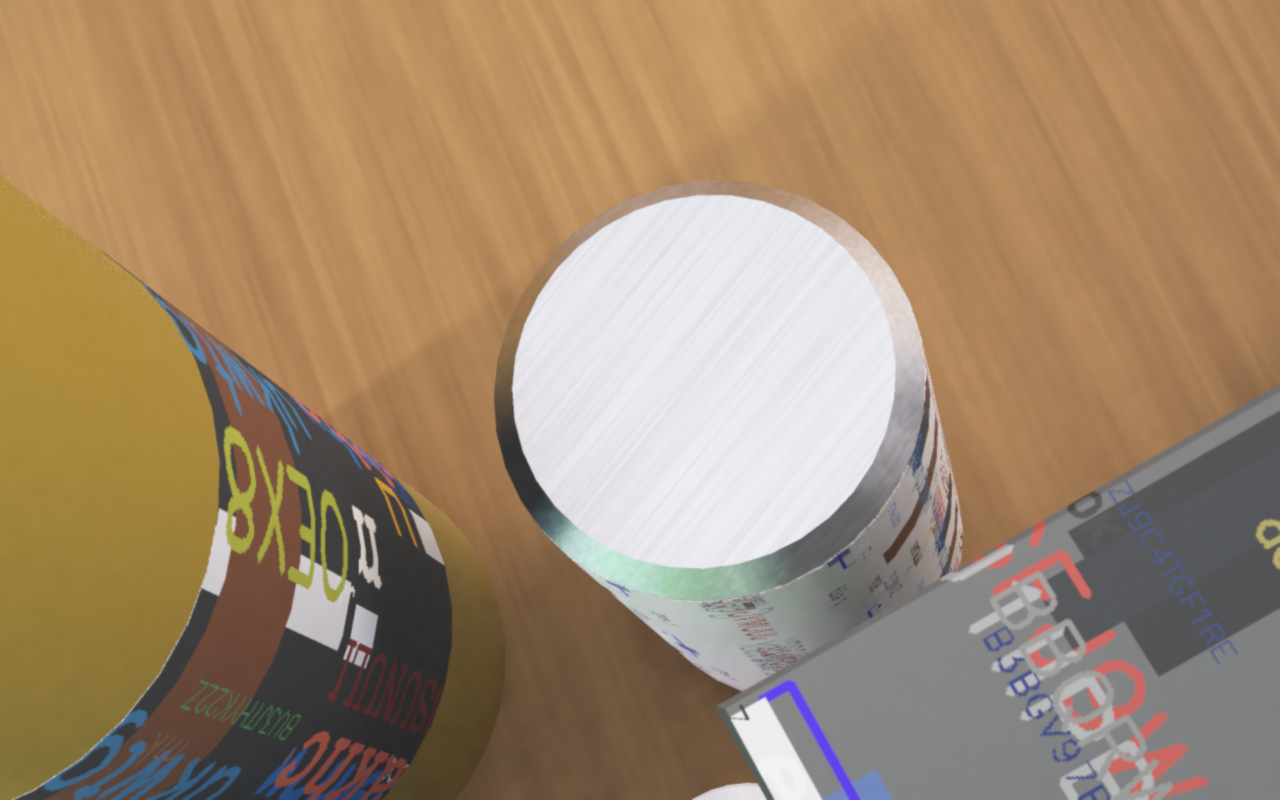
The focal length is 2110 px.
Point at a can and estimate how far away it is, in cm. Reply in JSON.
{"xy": [729, 423], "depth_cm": 31.3}
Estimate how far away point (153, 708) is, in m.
0.289
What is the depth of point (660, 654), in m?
0.430
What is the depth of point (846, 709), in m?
0.203
